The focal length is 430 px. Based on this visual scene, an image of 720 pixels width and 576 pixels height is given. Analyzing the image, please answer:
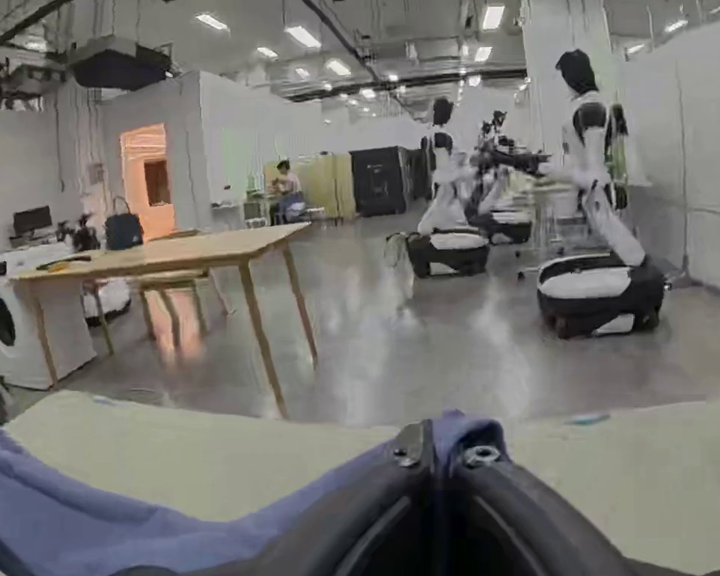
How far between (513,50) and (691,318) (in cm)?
728.7

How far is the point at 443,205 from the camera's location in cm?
353.5

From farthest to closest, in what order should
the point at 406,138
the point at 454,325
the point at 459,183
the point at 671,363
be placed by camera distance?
1. the point at 406,138
2. the point at 459,183
3. the point at 454,325
4. the point at 671,363

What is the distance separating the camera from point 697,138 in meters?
1.995

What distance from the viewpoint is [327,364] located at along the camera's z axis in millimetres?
2346

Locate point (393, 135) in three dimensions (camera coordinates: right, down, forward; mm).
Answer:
(578, -2897, 7749)

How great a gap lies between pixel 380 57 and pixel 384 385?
7.924m

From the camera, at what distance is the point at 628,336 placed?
1.930m

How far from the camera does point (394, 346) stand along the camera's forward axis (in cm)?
244.5

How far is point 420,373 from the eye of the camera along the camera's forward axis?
2.063 m

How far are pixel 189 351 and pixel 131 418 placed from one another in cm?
181.9

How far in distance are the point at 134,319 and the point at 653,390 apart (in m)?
3.962

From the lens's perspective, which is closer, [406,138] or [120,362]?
[120,362]

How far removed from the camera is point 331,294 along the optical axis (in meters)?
3.697

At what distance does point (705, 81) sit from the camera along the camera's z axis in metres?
1.781

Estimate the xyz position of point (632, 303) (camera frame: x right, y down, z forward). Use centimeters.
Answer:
(136.1, 10.1, 184.3)

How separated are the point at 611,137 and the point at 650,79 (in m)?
1.337

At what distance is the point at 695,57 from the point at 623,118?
0.954m

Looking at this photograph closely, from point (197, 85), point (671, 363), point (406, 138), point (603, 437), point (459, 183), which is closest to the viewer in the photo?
point (603, 437)

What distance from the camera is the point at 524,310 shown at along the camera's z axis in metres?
2.580

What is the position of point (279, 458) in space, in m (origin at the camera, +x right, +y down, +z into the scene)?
(-0.173, 0.348, 0.828)

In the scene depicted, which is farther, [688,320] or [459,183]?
[459,183]

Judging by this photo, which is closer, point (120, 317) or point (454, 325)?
point (454, 325)
